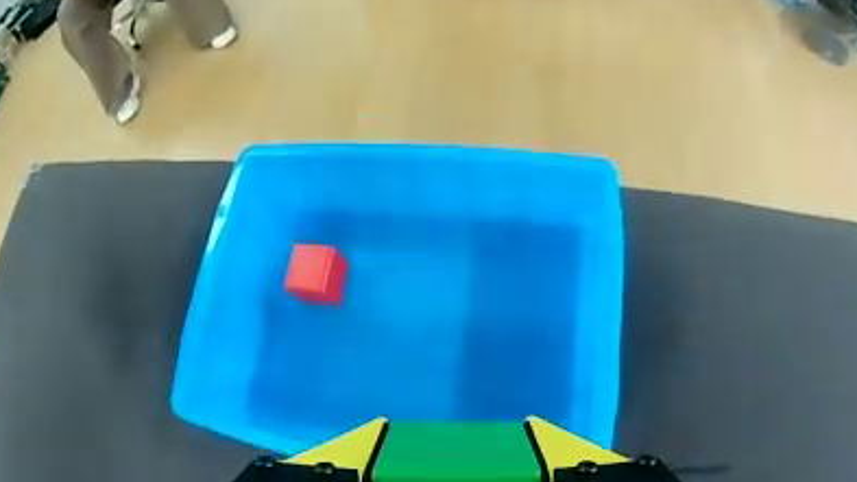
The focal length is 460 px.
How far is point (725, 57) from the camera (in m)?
1.252
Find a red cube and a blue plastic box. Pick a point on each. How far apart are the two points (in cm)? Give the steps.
Red cube: at (315, 275), depth ≈ 26.8 cm
Blue plastic box: at (480, 312), depth ≈ 28.2 cm
Offset across the image ≈ 10.2 cm
Depth offset = 28.2 − 26.8 = 1.4 cm
Distance = √(offset across the image² + depth offset²) = √(10.2² + 1.4²) = 10.3 cm
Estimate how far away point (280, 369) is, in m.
0.279
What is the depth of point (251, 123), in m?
1.327
